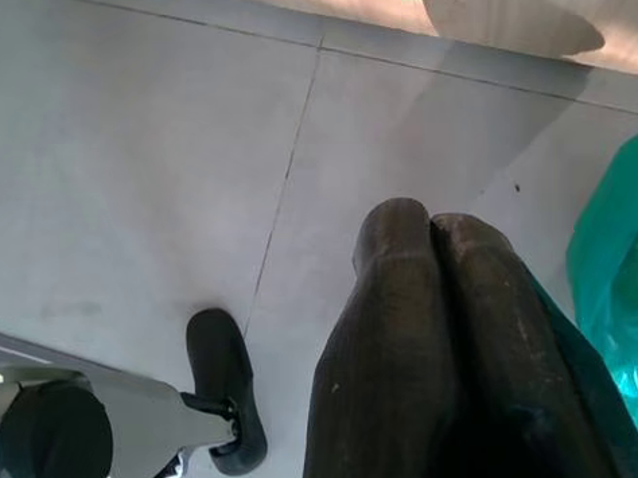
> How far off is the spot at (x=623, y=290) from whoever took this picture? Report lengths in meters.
about 0.344 meters
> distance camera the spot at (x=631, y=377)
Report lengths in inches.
about 13.7 inches
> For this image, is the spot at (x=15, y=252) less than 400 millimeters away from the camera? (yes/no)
no
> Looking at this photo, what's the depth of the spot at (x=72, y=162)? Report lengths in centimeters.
about 73.7 centimeters
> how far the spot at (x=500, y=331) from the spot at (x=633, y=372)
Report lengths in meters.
about 0.343 meters
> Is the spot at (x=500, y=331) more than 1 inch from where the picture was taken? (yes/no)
yes
